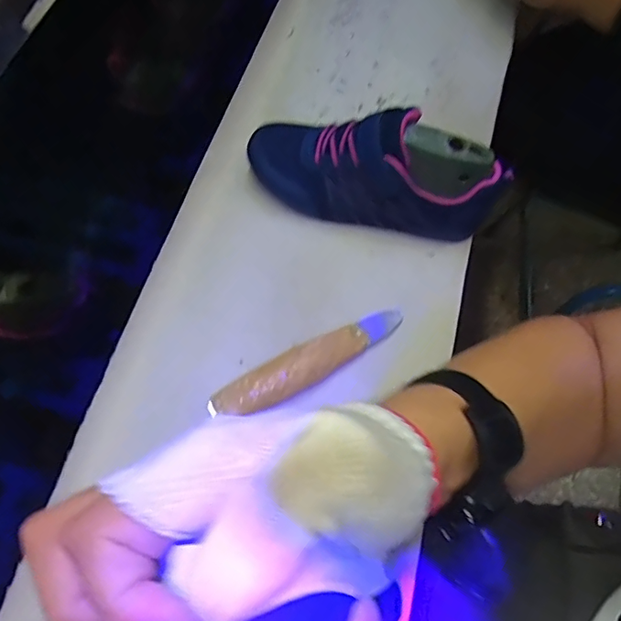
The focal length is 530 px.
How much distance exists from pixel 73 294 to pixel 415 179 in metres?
0.31

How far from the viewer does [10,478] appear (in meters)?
0.46

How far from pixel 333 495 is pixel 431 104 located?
1.666ft

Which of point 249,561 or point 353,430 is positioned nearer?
point 249,561

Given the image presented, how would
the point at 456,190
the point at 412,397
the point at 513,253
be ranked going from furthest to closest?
the point at 513,253 > the point at 456,190 > the point at 412,397

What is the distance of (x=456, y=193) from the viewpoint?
0.44 m

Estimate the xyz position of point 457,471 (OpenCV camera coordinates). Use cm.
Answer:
(7.0, 7.7, 25.3)

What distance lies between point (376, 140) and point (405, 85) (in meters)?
0.19

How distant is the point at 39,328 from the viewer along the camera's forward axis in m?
0.45

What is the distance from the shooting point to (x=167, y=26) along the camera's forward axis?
60.7 centimetres

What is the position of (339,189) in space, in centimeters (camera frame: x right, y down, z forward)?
(2.5, -10.4, 45.3)

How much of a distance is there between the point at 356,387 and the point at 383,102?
1.063ft

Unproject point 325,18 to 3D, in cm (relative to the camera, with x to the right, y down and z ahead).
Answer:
(1.7, -33.7, 61.0)

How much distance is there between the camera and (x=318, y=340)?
41.1 centimetres

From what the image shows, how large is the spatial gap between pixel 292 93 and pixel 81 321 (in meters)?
0.32

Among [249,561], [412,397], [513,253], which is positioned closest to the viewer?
[249,561]

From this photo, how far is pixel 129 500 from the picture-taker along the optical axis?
0.16 m

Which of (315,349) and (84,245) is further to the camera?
(84,245)

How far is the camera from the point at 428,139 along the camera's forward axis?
0.42m

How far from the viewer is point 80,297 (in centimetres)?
45.9

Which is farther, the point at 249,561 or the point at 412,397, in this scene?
the point at 412,397

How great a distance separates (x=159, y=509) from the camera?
0.514 ft

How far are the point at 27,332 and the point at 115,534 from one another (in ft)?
1.14
